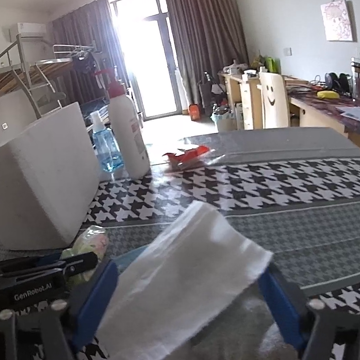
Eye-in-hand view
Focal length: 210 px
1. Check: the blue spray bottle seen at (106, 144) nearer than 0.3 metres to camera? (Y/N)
N
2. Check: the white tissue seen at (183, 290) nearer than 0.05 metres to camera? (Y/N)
N
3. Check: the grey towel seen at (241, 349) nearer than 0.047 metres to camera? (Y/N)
N
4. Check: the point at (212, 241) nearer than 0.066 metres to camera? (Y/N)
N
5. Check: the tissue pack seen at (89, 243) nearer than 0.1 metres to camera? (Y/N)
N
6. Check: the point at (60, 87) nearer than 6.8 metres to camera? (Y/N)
Y
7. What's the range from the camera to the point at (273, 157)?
0.35 metres
